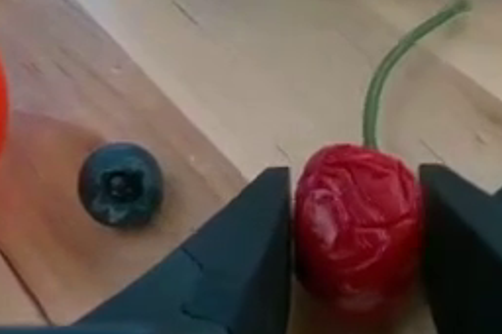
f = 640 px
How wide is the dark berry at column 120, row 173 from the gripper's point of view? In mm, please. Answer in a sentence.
Side to side, the width of the dark berry at column 120, row 173 is about 15 millimeters.
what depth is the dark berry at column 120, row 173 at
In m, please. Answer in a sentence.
The camera is separated from the dark berry at column 120, row 173 by 0.11 meters.
